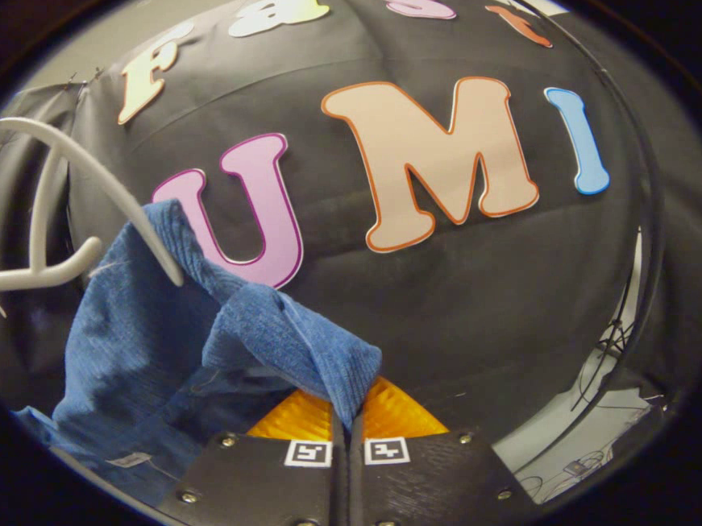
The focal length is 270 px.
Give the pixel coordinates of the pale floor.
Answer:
(577, 442)

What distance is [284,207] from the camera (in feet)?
1.279

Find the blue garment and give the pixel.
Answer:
(166,345)

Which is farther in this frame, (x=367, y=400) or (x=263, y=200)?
(x=263, y=200)

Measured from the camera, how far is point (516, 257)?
40.5 centimetres

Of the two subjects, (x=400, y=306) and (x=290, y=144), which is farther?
(x=400, y=306)

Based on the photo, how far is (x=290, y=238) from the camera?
15.85 inches

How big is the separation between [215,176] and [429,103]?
0.385 meters

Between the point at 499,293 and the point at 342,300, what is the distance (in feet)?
0.953

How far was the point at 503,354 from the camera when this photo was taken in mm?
446

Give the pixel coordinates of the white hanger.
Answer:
(39, 217)

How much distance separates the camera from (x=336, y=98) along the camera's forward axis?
1.044ft

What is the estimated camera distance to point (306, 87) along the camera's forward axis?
0.333m

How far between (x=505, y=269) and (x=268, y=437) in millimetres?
468

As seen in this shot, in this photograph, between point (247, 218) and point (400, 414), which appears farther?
point (247, 218)

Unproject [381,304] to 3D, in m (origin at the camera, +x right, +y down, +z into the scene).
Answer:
(0.052, 0.080, 0.427)

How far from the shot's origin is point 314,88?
1.093 feet

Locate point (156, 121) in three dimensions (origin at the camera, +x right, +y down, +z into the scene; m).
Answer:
(-0.401, -0.335, 0.337)

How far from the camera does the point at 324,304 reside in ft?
1.401

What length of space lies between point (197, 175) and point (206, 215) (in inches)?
3.38
